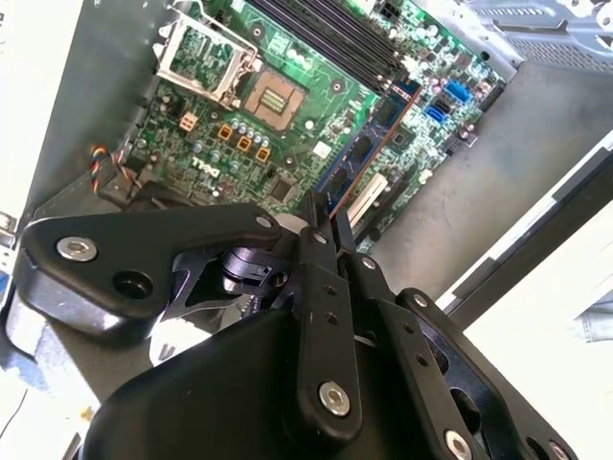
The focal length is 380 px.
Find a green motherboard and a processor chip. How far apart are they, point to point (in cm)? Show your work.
Green motherboard: pixel (259, 144), depth ≈ 33.5 cm
Processor chip: pixel (275, 100), depth ≈ 31.6 cm
Gap across the image ≈ 3.6 cm
Depth gap = 33.5 − 31.6 = 1.9 cm
Total distance = √(gap across the image² + depth gap²) = √(3.6² + 1.9²) = 4.1 cm
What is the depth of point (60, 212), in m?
0.257
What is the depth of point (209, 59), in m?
0.300
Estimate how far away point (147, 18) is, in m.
0.236
